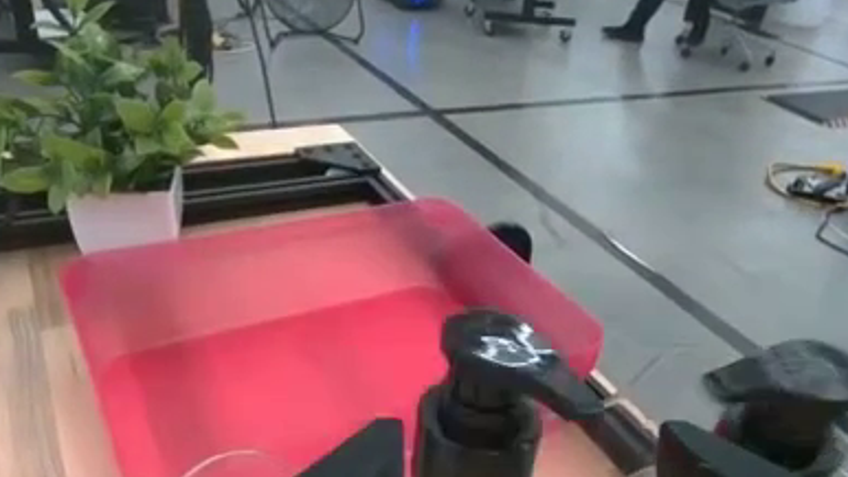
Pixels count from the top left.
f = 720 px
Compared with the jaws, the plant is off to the left.
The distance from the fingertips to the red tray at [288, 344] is thirty-eight centimetres.
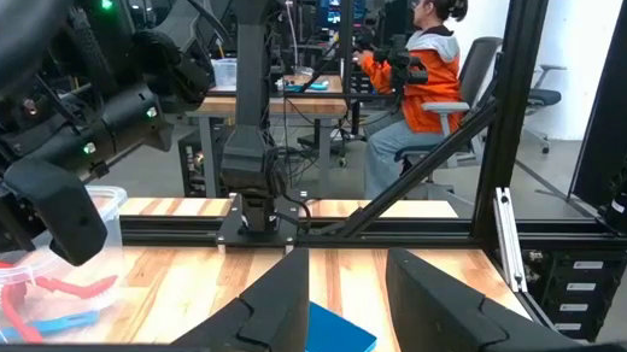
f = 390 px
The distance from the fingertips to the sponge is thirty-two centimetres.
